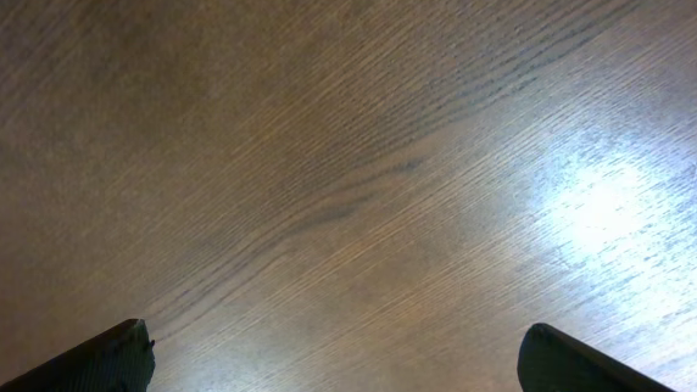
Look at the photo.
Which of the surface at column 335, row 324 and the surface at column 146, row 28 is at the front, depth-wise?
=> the surface at column 146, row 28
Tell me the distance from the viewpoint to the surface at column 204, row 70.
=> 0.218 m
So how far away from us is the surface at column 470, row 83 in this picture?
=> 0.222 m
The surface at column 198, row 343 vs the surface at column 412, row 43: how much deeper into the scene is the first?
=> 0.072 m
Please report the distance between the lens and the surface at column 105, row 379.
=> 0.074 m
How far off is the surface at column 146, row 28 from the surface at column 198, row 343?
=> 0.214 m
